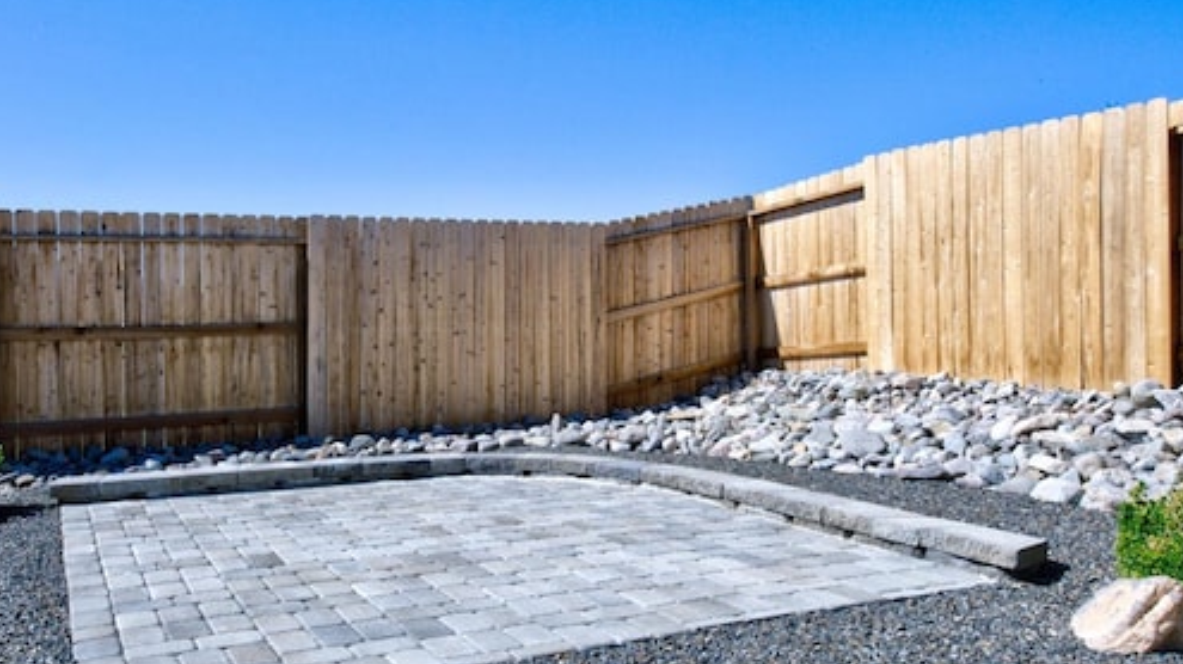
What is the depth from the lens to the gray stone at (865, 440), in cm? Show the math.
Edge pixels: (838, 441), (885, 441)
Actual size across the view ~ 33.9 cm
Size in the image = 885 - 838 = 47 px
Focal length ~ 1020 px
Depth = focal length * actual size / size in the image = 1020 * 33.9 / 47 = 735.7 cm
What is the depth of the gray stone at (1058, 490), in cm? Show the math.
Edge pixels: (1032, 487), (1080, 493)
Actual size across the view ~ 27.1 cm
Size in the image = sqrt((1080 - 1032)**2 + (493 - 487)**2) = 48 px
Depth = focal length * actual size / size in the image = 1020 * 27.1 / 48 = 575.9 cm
